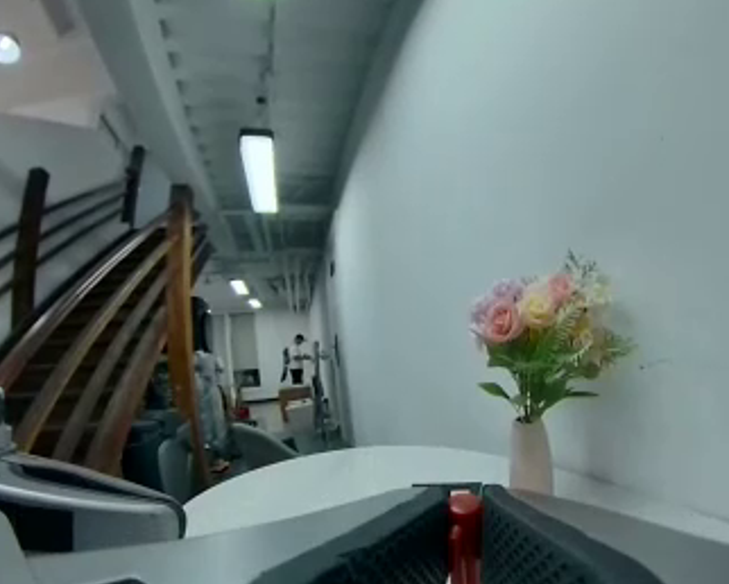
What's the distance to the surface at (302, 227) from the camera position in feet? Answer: roughly 13.2 ft
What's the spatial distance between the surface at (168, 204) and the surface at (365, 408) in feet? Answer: roughly 7.7 ft
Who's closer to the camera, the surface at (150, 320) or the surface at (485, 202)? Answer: the surface at (485, 202)
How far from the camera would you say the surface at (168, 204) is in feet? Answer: roughly 9.5 ft
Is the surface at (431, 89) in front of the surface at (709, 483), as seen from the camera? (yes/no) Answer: no
